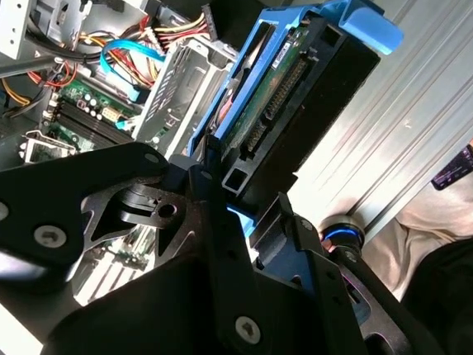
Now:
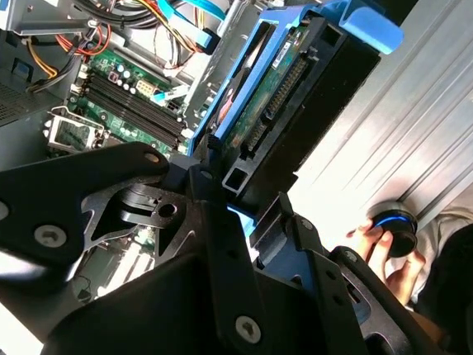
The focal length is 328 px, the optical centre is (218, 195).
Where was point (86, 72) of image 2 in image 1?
[56, 100]
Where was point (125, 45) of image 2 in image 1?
[92, 76]
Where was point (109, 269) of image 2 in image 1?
[81, 278]
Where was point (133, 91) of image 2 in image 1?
[99, 117]
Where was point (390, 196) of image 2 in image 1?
[341, 210]
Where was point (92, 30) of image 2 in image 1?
[60, 64]
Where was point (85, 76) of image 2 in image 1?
[55, 104]
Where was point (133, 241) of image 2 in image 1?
[107, 250]
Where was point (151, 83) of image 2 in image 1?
[116, 110]
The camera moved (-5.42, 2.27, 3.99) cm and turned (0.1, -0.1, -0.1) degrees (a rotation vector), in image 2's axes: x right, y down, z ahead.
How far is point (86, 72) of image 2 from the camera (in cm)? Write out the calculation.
Same point in image 1: (56, 100)
Lens distortion: small
Corrected for the turn = (56, 100) rotated by (-0.1, 0.1, 0.1) degrees = (57, 100)
Disparity in x = 57 - 86 = -29 px
Pixels from centre = 57 - 218 = -161 px
Depth = (focal length × move right - pixels from centre × move ahead) / disparity = (328 × (-5.42) - (-161) × 3.99) / (-29) = (-1777.76 - (-642.39)) / (-29) = -1135.37 / (-29) = 39.2 cm
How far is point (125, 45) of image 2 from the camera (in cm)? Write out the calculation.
Same point in image 1: (92, 76)
Lens distortion: small
Corrected for the turn = (92, 76) rotated by (-0.1, 0.1, 0.1) degrees = (93, 77)
Disparity in x = 93 - 125 = -32 px
Pixels from centre = 93 - 218 = -125 px
Depth = (focal length × move right - pixels from centre × move ahead) / disparity = (328 × (-5.42) - (-125) × 3.99) / (-32) = (-1777.76 - (-498.75)) / (-32) = -1279.01 / (-32) = 40.0 cm
